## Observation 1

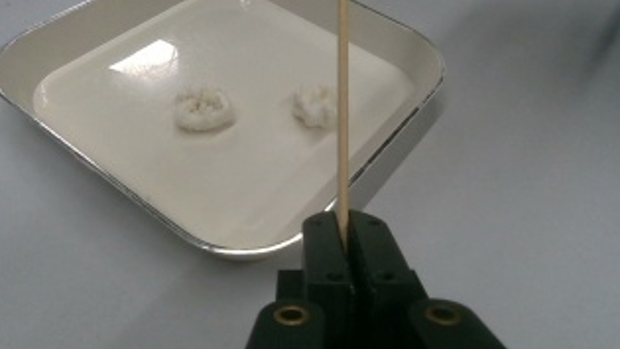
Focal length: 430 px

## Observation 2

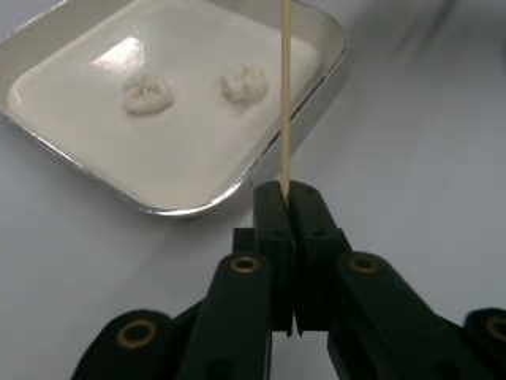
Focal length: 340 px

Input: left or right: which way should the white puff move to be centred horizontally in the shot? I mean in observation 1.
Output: right
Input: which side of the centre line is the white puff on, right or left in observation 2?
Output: left
